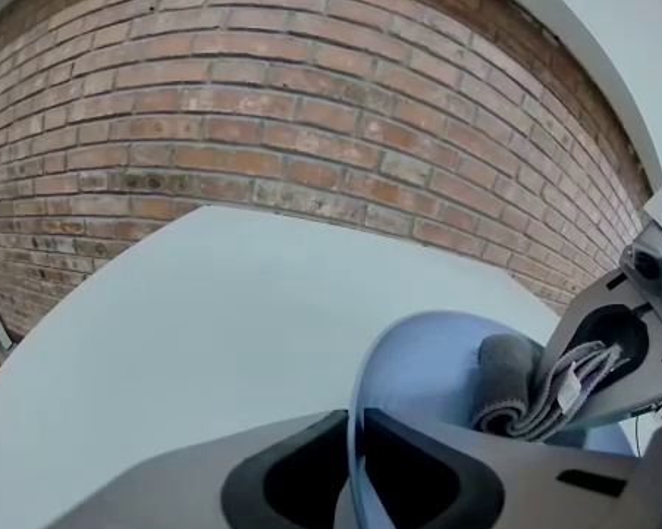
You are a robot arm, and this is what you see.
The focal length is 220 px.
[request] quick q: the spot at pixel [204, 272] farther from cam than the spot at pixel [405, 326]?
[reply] Yes.
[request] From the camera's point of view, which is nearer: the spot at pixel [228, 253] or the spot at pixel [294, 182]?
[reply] spot at pixel [228, 253]
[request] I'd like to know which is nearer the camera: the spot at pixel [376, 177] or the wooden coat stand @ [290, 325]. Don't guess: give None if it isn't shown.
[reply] None
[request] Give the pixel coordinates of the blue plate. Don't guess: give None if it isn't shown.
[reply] [435, 371]
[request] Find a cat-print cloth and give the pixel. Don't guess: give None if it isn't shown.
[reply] None
